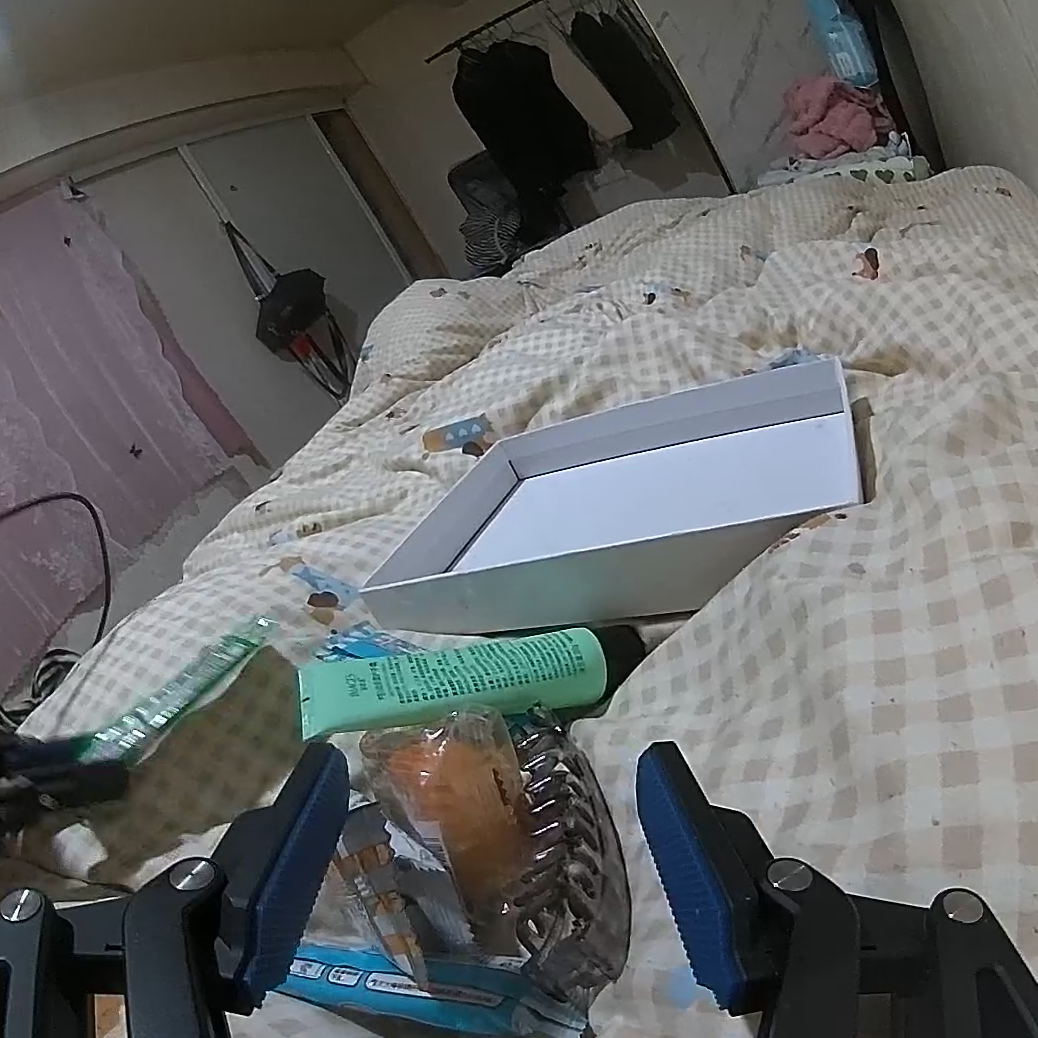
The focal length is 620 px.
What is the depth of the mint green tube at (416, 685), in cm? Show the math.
Real size ≈ 12.8 cm
Opposite edges: (298, 699), (609, 664)
Size in the image = √((609 − 298)² + (699 − 664)²) = 313 px
Distance = focal length × real size / size in the image = 620 × 12.8 / 313 = 25.4 cm
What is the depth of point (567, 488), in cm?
42.7
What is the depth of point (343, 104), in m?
2.262
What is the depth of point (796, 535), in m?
0.190
